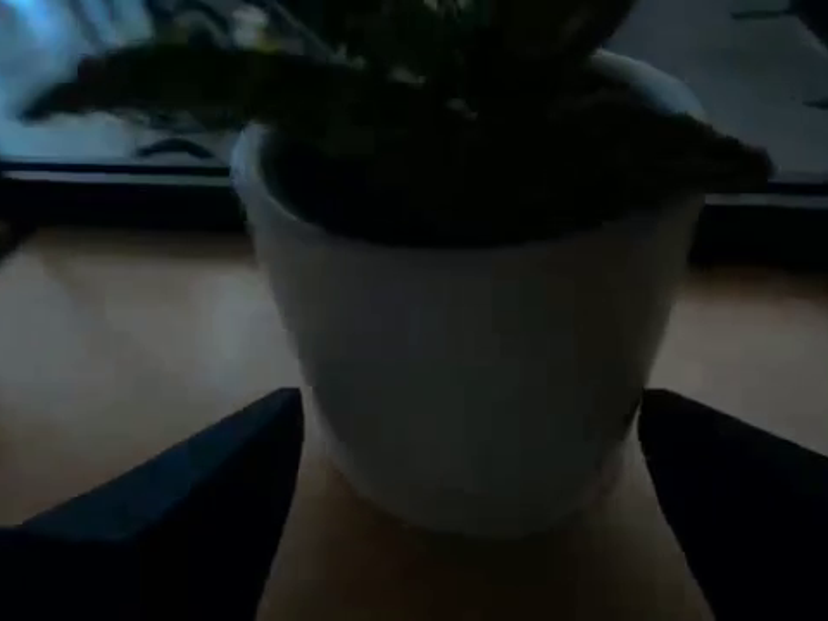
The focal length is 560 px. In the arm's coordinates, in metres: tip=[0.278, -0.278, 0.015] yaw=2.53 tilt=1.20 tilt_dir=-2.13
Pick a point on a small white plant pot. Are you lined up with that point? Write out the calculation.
Small white plant pot: pixel (470, 328)
Where the gripper would land if lowered straight down: (466, 406)
Error right in the picture ≈ 0.001 m
Error up in the picture ≈ -0.015 m (measured in the arm's xy plane; from this camera angle, the point appears above the landing spot)
Picture right, in the arm's axes = (cos(yaw), sin(yaw)) = (cos(2.53), sin(2.53)) = (-0.819, 0.574)
Picture up, in the arm's axes = (-sin(yaw), cos(yaw)) = (-0.574, -0.819)
Move = error right × picture right + error up × picture up = 0.001 × (-0.819, 0.574) + (-0.015) × (-0.574, -0.819) = (0.008, 0.013) m
Goal = tip + move = (0.278, -0.278) + (0.008, 0.013) = (0.286, -0.265) m
Length of the move = √(0.008² + 0.013²) = 0.015 m
Lined up (within 0.02 m)? 0.015 < 0.02, so yes
